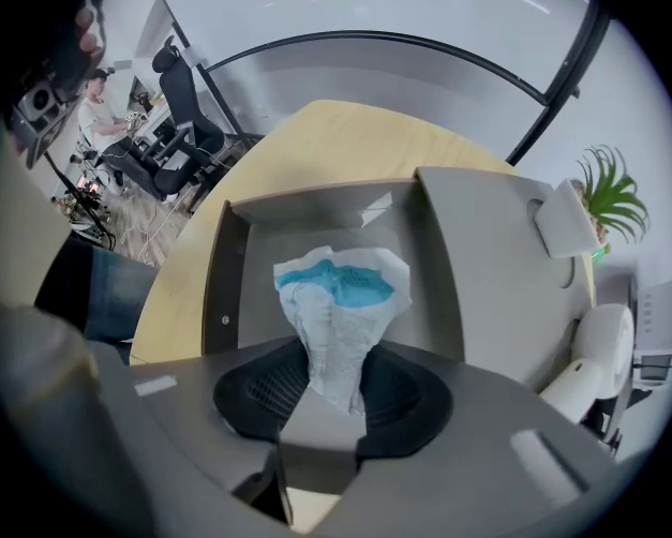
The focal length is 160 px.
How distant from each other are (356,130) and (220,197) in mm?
221

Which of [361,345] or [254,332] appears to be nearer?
[361,345]

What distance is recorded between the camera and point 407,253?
5.25 inches

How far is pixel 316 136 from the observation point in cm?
19.8

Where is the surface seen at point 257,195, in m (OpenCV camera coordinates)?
(-0.098, -0.091, 0.179)

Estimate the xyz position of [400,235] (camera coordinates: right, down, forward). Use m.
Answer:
(0.058, -0.030, 0.138)

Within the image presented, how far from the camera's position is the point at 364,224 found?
0.145 metres

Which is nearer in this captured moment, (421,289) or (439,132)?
(421,289)

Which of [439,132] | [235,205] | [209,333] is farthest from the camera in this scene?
[439,132]

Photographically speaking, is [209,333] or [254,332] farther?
[254,332]

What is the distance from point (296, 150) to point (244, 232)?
0.140 metres

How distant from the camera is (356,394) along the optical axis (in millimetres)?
89

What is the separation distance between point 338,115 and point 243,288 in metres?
0.303

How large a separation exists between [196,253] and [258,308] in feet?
0.412

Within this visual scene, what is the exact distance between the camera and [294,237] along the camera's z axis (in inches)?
5.97

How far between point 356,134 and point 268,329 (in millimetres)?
269

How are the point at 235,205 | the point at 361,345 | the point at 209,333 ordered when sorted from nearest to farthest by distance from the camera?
1. the point at 361,345
2. the point at 209,333
3. the point at 235,205

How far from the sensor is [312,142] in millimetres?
195

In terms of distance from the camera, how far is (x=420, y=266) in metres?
0.128

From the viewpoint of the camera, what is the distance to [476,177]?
97 mm

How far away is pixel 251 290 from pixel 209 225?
0.120 meters

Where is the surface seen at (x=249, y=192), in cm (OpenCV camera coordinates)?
(-11.2, -9.8, 18.2)

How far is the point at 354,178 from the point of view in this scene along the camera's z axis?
169mm
